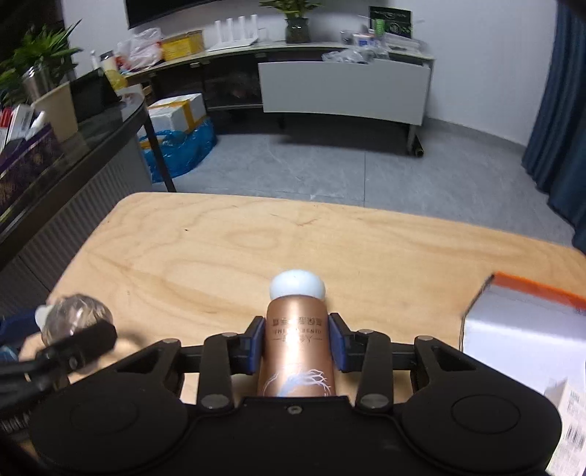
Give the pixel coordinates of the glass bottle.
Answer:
[75,317]

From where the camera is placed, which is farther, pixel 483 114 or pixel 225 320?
pixel 483 114

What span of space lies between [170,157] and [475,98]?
4.954ft

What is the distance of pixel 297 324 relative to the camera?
123 mm

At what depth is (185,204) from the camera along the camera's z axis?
260 mm

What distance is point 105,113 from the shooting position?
40.6 centimetres

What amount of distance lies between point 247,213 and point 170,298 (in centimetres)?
10.3

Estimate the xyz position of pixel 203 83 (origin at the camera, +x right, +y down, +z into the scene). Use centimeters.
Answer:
(-40.9, -77.8, 99.4)

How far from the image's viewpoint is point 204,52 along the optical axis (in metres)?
0.970

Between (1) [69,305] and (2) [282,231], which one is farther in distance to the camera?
(2) [282,231]

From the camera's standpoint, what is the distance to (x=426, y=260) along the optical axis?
0.197 m

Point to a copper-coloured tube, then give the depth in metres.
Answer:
[297,344], 0.115 metres

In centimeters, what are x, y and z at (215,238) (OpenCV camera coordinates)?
(-6.7, -1.6, 22.4)

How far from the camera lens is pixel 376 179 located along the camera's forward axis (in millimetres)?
935

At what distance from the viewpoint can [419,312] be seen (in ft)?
0.553

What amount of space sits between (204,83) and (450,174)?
1.138 metres

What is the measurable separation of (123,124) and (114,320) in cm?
32.4

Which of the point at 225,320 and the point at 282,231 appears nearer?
the point at 225,320

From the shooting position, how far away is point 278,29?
0.987 m
